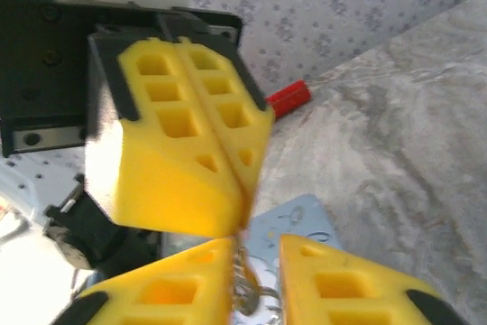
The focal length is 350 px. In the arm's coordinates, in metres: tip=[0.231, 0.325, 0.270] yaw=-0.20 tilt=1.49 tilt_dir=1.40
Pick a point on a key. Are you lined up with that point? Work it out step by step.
Key: pixel (243, 279)
Going straight down, the gripper lands at: (257, 253)
Error right in the picture ≈ -0.007 m
Error up in the picture ≈ -0.001 m
Picture right, in the arm's axes = (cos(yaw), sin(yaw)) = (cos(-0.20), sin(-0.20)) = (0.980, -0.199)
Picture up, in the arm's axes = (-sin(yaw), cos(yaw)) = (0.199, 0.980)
Move = error right × picture right + error up × picture up = -0.007 × (0.980, -0.199) + (-0.001) × (0.199, 0.980) = (-0.007, 0.000) m
New position = tip + move = (0.231, 0.325) + (-0.007, 0.000) = (0.224, 0.325) m
Distance to move = √((-0.007)² + 0.000²) = 0.007 m
Lined up (within 0.02 m)? 0.007 < 0.02, so yes
